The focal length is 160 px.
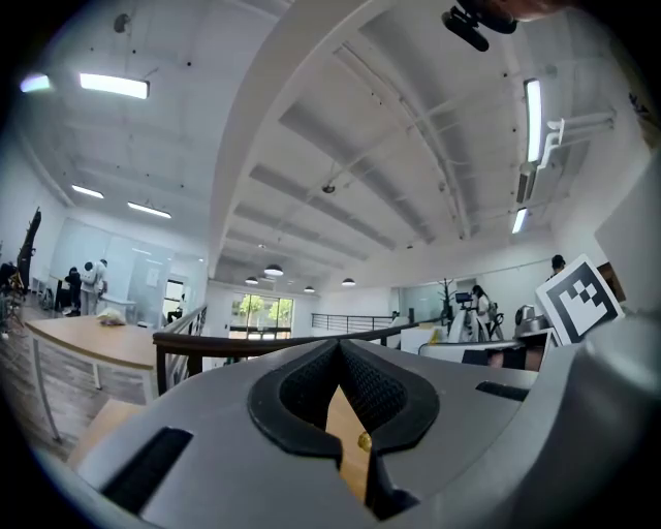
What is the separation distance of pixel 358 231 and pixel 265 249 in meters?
3.346

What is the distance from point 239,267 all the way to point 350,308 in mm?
4929

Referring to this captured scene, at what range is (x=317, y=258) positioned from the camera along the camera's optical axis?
250.31 inches

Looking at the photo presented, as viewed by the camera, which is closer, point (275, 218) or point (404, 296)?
point (275, 218)

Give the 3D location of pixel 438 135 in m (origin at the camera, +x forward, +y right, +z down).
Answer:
(1.590, 1.484, -1.821)

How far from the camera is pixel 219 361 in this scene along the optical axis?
4.678 m

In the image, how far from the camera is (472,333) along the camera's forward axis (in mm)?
816

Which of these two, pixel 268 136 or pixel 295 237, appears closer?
pixel 268 136

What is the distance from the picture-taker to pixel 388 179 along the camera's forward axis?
2742mm

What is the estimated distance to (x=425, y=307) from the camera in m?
5.143

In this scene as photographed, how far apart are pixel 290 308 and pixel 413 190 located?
620.1cm

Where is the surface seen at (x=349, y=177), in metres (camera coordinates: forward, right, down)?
(2.747, 0.303, -1.659)

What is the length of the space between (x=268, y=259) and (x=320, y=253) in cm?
218.7

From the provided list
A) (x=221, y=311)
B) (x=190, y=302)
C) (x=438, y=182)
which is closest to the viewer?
(x=438, y=182)

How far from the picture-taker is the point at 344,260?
6799mm

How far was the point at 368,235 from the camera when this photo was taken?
15.722ft

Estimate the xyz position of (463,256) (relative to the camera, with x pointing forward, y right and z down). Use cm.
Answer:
(420.0, 418.0, -23.4)

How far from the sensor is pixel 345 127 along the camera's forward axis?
1.835 metres

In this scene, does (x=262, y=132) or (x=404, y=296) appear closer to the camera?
(x=262, y=132)

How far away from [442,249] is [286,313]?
6.557 m

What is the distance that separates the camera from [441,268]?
4555 millimetres

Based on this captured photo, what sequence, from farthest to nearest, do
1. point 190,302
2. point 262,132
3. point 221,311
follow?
point 221,311, point 190,302, point 262,132

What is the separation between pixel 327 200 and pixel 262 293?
4662mm
